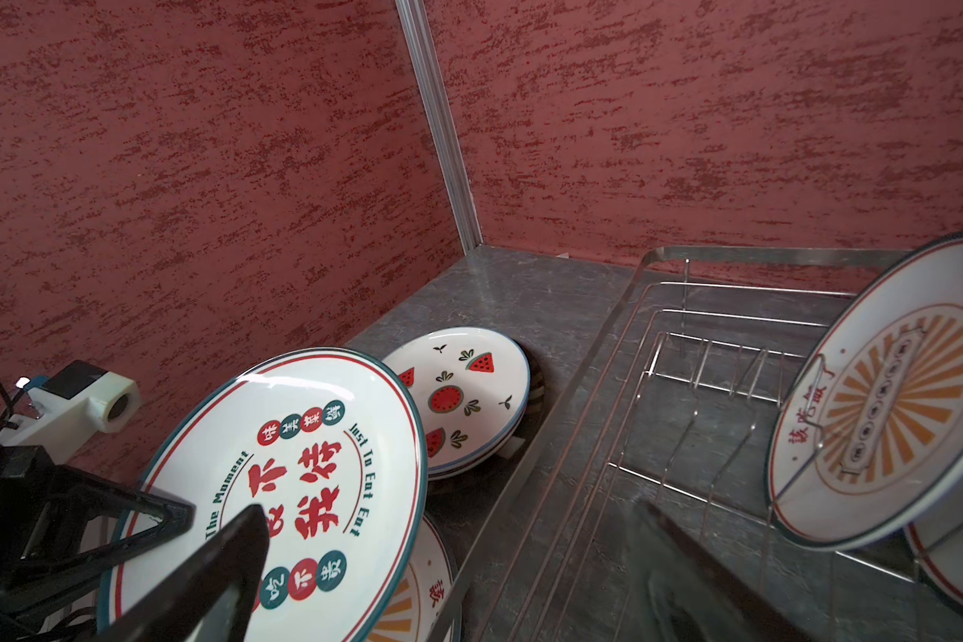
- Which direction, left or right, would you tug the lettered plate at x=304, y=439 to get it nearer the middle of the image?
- Right
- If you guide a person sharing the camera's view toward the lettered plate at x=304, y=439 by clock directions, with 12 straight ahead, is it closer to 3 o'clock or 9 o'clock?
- 9 o'clock
